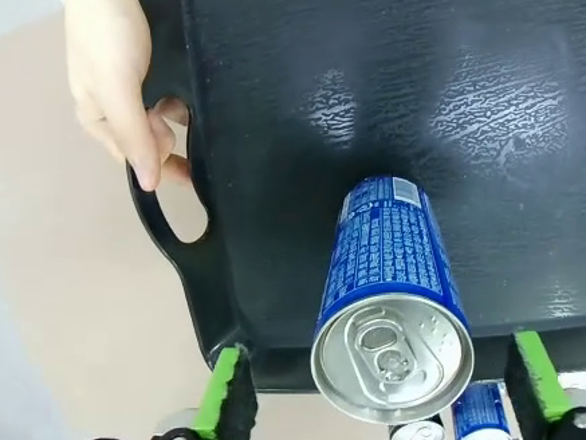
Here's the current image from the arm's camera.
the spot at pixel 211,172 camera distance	298 mm
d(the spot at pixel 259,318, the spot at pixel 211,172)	108 mm
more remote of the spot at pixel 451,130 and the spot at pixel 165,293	the spot at pixel 165,293
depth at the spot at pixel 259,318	334 mm
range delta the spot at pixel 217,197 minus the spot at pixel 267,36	44 mm
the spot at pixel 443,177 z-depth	275 mm
